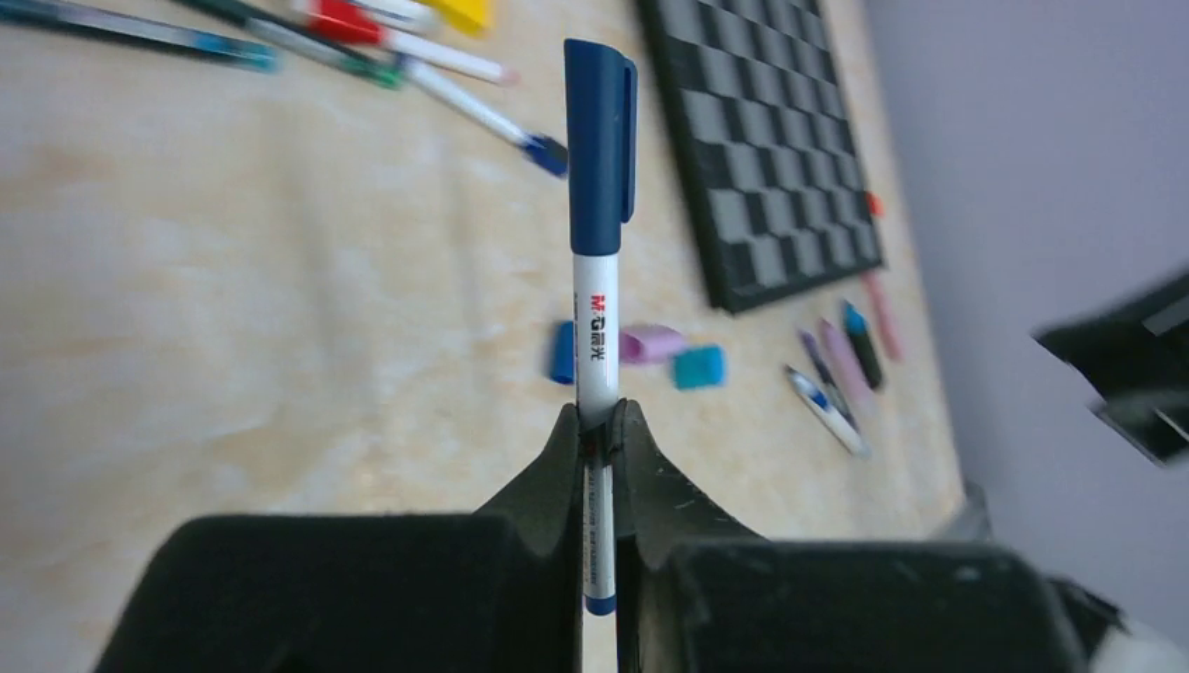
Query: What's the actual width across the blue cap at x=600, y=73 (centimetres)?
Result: 1.4 centimetres
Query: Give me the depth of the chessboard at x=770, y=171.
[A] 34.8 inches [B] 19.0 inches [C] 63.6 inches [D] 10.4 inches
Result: B
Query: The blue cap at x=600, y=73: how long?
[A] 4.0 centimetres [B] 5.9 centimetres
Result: A
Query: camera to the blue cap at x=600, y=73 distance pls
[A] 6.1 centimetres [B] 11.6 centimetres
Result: B
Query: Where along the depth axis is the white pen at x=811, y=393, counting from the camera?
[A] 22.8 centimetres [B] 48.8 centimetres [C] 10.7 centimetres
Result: B
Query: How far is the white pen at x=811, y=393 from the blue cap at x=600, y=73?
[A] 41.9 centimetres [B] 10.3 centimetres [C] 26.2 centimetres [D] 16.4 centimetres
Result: A
